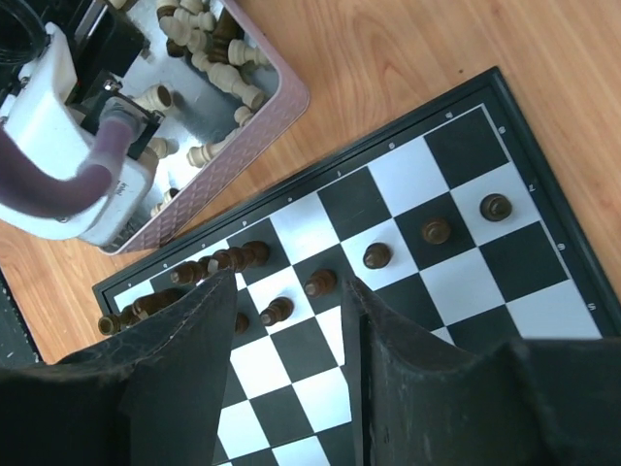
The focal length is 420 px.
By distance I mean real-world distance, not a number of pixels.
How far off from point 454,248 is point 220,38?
0.20 metres

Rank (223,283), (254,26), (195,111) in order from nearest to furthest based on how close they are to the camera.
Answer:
(223,283) → (254,26) → (195,111)

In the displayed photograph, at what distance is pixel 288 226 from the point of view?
0.27 m

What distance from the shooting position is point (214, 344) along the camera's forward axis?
11.1cm

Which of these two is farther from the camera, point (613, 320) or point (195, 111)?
point (195, 111)

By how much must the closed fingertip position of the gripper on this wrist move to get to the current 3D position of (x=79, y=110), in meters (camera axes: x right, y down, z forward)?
(-0.076, -0.062, 0.000)

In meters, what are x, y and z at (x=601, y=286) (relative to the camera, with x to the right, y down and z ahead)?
(0.153, 0.028, 0.220)

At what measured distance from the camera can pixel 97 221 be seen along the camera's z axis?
15.9 centimetres

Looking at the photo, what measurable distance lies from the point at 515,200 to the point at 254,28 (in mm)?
185

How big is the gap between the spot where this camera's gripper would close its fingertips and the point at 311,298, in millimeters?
121

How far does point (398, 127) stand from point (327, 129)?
0.174ft

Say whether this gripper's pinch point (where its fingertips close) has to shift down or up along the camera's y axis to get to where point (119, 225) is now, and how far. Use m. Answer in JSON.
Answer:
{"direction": "up", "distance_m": 0.020}

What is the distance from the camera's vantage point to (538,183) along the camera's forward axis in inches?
8.90

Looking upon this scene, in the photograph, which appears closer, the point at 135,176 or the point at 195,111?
the point at 135,176

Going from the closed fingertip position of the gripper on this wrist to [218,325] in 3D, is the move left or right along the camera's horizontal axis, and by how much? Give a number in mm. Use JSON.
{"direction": "left", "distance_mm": 17}

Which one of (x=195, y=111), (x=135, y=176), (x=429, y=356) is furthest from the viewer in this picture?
(x=195, y=111)

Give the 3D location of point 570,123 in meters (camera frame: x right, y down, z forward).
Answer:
(0.148, -0.062, 0.237)

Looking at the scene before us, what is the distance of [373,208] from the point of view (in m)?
0.25

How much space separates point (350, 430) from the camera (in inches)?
10.56

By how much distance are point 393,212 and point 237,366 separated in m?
0.15

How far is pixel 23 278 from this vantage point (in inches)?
14.39

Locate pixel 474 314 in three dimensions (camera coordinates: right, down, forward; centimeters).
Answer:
(9.5, 4.7, 24.1)

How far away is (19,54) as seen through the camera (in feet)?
0.54

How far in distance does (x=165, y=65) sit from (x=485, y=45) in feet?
0.72

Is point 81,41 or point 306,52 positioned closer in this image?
point 81,41

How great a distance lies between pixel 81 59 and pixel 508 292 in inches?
9.51

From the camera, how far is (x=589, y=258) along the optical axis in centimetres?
22.0
